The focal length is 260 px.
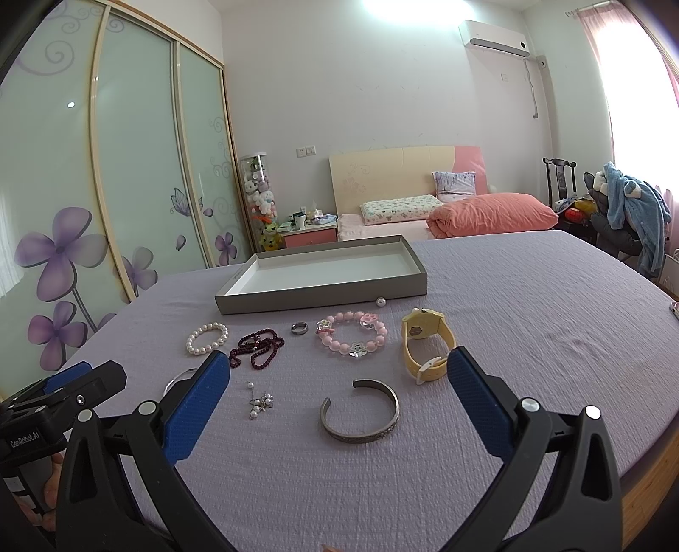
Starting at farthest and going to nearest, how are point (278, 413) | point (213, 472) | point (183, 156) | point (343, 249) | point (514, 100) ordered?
point (514, 100), point (183, 156), point (343, 249), point (278, 413), point (213, 472)

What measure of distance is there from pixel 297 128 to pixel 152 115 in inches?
52.98

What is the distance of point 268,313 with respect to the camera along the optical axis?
14.98 inches

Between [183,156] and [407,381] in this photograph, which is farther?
[183,156]

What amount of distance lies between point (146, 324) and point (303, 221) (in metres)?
1.888

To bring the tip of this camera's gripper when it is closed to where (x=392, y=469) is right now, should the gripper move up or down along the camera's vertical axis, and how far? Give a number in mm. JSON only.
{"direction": "down", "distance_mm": 100}

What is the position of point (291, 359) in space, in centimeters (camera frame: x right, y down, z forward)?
(-5.2, 9.3, 27.8)

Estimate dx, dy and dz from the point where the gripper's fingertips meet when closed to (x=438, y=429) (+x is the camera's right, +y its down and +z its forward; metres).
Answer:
(0.076, 0.084, 0.039)

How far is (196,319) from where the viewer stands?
39.3 centimetres

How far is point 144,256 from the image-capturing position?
1.071 m

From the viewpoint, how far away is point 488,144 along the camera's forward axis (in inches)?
81.33

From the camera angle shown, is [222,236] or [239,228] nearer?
[222,236]

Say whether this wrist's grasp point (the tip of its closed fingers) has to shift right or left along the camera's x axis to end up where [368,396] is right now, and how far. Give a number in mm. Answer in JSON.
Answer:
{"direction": "right", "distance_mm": 25}

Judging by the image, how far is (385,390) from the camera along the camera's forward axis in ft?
0.708

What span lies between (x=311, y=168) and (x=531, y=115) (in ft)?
8.267

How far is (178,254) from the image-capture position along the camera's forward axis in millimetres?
1370

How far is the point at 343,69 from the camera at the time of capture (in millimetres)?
1867

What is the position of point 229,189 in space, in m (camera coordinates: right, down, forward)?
(-0.969, -0.765, 2.096)

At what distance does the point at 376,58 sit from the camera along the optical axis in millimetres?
1810

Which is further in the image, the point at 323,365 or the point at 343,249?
the point at 343,249

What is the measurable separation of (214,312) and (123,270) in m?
0.873

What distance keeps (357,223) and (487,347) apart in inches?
73.04

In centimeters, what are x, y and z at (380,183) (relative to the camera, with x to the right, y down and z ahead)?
(36.9, -82.4, 221.5)

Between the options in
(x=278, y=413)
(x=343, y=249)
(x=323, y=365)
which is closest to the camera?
(x=278, y=413)

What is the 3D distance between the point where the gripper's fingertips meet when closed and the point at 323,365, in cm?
14.7

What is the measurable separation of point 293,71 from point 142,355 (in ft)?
8.453

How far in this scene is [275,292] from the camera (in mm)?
367
